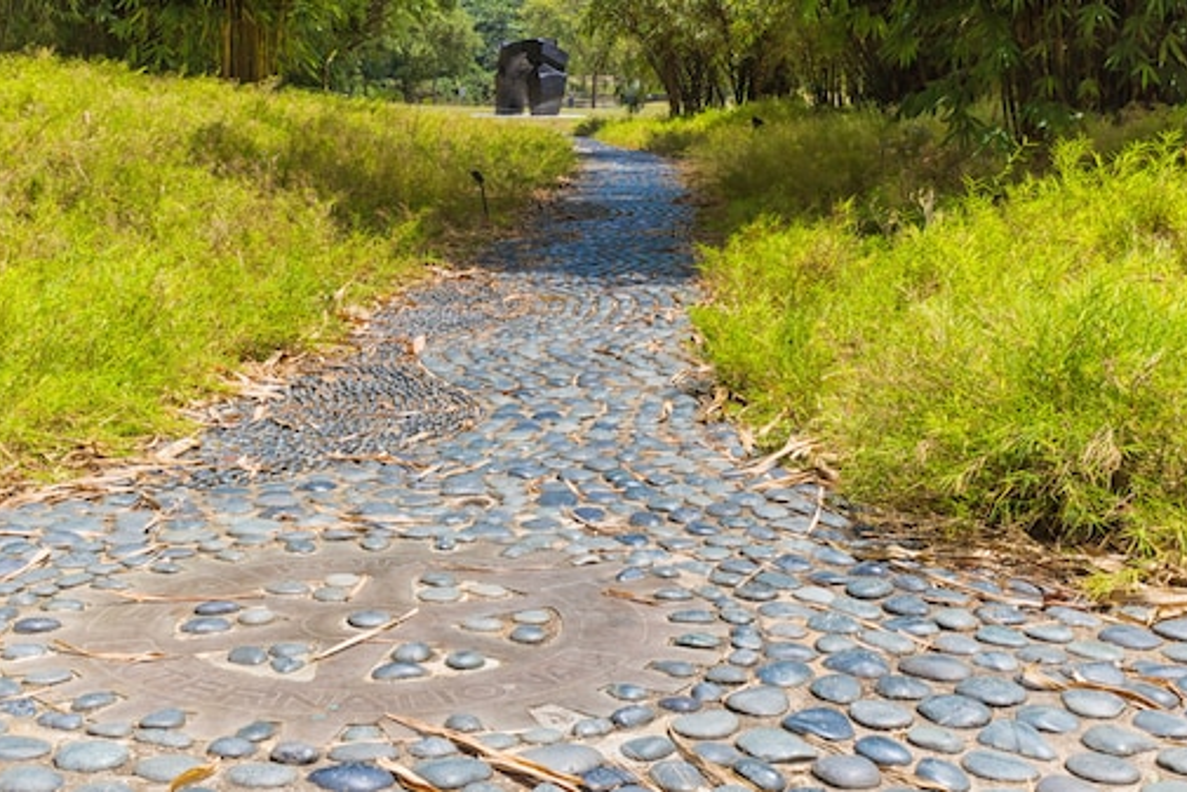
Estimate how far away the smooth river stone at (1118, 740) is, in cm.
315.4
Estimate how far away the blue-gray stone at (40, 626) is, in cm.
388.5
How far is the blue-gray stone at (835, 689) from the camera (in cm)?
343.0
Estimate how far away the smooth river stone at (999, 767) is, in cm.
303.9
